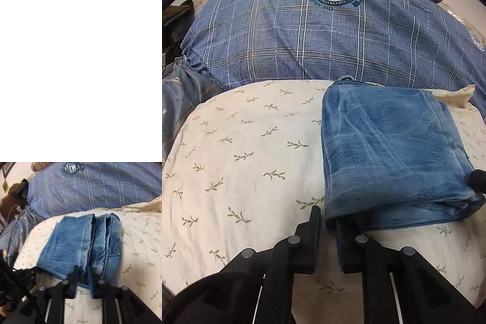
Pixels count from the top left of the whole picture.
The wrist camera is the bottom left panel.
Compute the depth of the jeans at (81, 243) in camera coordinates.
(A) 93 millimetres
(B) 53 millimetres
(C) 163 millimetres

C

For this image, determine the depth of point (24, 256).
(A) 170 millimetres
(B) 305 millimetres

B

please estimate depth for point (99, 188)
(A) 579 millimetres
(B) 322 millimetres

B

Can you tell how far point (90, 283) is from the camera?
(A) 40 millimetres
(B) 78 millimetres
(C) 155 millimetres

B

